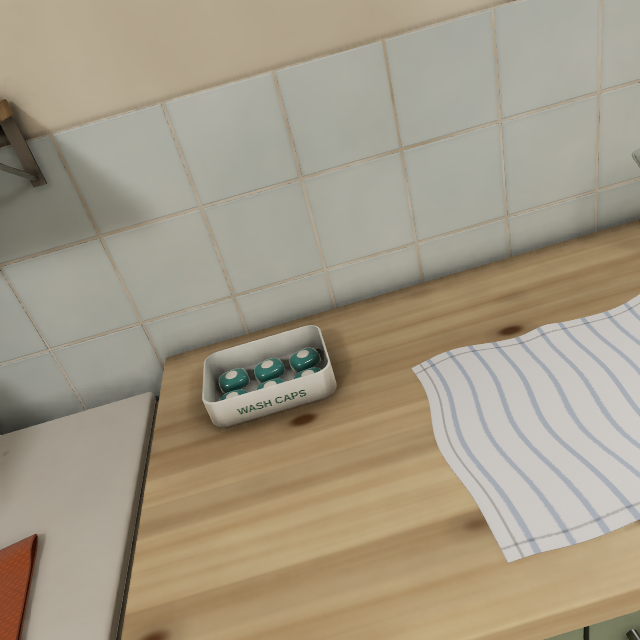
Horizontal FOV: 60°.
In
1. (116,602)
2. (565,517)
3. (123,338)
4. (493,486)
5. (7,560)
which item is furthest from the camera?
(123,338)

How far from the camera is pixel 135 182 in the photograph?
2.486 feet

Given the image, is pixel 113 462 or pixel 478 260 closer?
pixel 113 462

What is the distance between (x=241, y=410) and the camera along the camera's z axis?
0.696 m

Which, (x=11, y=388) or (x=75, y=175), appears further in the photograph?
(x=11, y=388)

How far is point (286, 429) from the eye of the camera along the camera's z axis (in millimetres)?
680

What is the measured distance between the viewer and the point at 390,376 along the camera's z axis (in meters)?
0.718

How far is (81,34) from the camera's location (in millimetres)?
668

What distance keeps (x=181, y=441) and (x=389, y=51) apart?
0.579m

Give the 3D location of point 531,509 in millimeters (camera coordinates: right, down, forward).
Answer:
(195, 175, 506)

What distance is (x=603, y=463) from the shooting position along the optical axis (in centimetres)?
52.8

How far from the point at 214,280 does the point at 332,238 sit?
0.193 metres

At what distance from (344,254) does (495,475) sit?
1.401ft

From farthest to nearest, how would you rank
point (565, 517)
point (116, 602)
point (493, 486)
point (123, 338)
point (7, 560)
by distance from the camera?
point (123, 338), point (7, 560), point (116, 602), point (493, 486), point (565, 517)

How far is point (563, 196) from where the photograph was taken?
0.869 meters

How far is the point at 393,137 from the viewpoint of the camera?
78.3cm

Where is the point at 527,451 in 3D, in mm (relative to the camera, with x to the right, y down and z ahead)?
(213, 135, 563)

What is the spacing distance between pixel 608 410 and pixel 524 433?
0.302 ft

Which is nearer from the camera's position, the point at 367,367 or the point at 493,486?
the point at 493,486

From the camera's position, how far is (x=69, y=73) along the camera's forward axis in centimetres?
68.6

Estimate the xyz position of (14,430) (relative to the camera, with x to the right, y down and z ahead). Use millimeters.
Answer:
(-513, 186, 923)

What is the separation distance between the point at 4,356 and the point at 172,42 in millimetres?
533

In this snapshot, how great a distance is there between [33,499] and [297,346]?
0.406 metres
